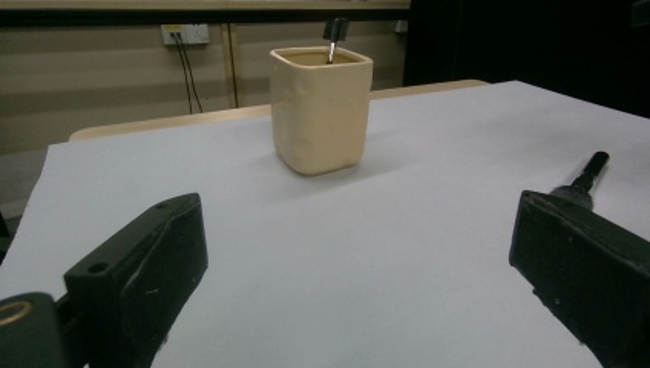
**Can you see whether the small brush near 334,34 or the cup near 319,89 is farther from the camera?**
the small brush

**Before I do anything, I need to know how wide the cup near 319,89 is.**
9.4 cm

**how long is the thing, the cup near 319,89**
13.3 cm

